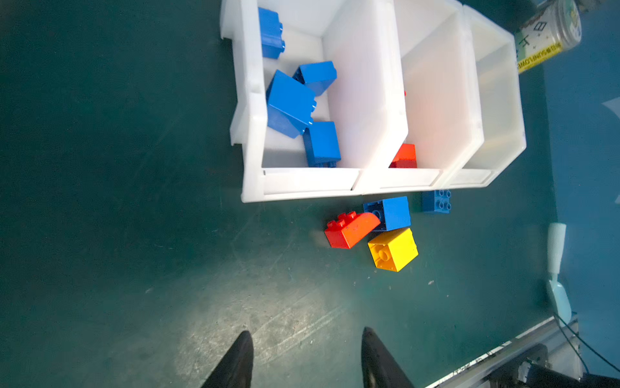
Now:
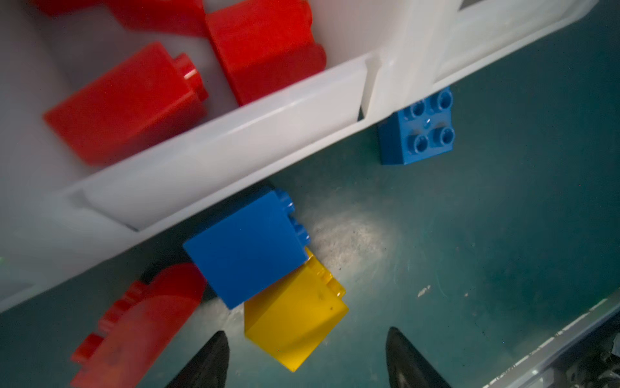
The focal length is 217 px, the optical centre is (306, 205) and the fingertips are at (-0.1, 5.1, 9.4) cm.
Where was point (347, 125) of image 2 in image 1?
[425, 186]
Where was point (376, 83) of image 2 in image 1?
[439, 177]
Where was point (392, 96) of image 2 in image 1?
[442, 182]
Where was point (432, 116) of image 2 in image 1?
[444, 198]
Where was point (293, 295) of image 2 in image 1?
[405, 236]
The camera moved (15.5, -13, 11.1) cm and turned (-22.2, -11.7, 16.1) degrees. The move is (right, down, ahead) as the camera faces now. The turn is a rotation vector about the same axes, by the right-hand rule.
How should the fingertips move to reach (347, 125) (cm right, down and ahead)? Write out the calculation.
In image 1: (425, 186)
Lens distortion: small
Without the rotation = (425, 186) rotated by (22.2, 11.7, -16.1) degrees = (491, 28)
Parallax in x = 491 - 347 = 144 px
Pixels from centre = 491 - 306 = 185 px
Depth = (focal length * move right - pixels from centre * move ahead) / parallax = (217 * 15.5 - 185 * 11.1) / 144 = (3363.5 - 2053.5) / 144 = 1310 / 144 = 9.1 cm
Right of the camera ≈ 1.7 cm
Down from the camera ≈ -3.1 cm
Offset = (right, down, depth) - fingertips = (1.7, -3.1, 9.1) - (-0.1, 5.1, 9.4) = (1.8, -8.2, -0.3) cm
Between the fingers? no
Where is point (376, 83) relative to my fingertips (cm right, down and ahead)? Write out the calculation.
In image 1: (439, 177)
Lens distortion: small
Without the rotation = (439, 177) rotated by (22.2, 11.7, -16.1) degrees = (514, 5)
Parallax in x = 514 - 376 = 138 px
Pixels from centre = 514 - 306 = 208 px
Depth = (focal length * move right - pixels from centre * move ahead) / parallax = (217 * 15.5 - 208 * 11.1) / 138 = (3363.5 - 2308.8) / 138 = 1054.7 / 138 = 7.6 cm
Right of the camera ≈ 2.5 cm
Down from the camera ≈ -4.0 cm
Offset = (right, down, depth) - fingertips = (2.5, -4.0, 7.6) - (-0.1, 5.1, 9.4) = (2.6, -9.1, -1.8) cm
Between the fingers? no
